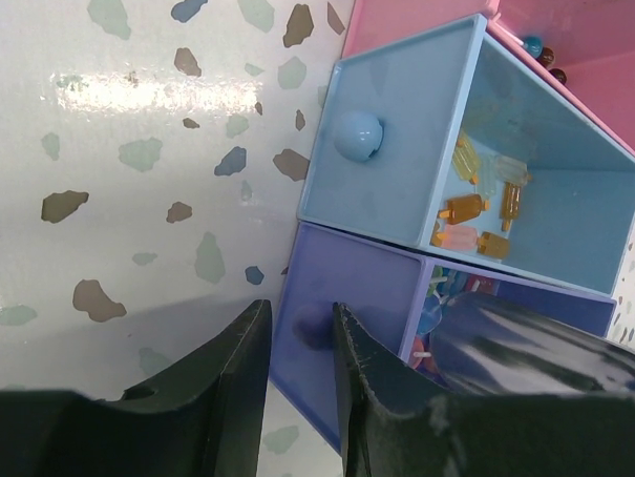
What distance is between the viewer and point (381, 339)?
13.3 centimetres

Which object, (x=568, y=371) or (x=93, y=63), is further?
(x=568, y=371)

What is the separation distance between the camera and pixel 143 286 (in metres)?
0.155

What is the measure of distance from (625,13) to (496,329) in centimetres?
17.1

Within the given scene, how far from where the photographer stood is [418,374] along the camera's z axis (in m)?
0.082

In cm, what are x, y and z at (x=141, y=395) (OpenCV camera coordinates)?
(-3.0, 2.6, 6.9)

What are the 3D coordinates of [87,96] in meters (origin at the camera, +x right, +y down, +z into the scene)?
(-0.076, -0.047, 0.136)

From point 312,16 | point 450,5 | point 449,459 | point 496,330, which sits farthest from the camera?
point 496,330

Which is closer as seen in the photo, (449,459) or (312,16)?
(449,459)

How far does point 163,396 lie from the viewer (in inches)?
2.69

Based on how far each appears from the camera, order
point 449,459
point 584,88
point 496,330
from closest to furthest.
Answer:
point 449,459 < point 496,330 < point 584,88

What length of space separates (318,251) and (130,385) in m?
0.089

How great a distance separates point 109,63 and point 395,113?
9.8 centimetres

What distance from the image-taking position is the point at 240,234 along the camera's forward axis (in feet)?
0.569

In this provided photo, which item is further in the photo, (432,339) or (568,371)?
(432,339)

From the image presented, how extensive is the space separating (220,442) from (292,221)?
0.402 ft

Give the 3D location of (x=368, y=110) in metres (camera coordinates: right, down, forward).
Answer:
(0.020, -0.048, 0.155)

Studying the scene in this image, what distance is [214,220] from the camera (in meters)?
0.166

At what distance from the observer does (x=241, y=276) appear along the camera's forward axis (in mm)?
176

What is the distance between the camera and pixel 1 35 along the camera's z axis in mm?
122

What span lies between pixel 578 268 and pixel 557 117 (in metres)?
0.104

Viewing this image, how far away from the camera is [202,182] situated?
161 millimetres

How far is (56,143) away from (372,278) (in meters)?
0.113
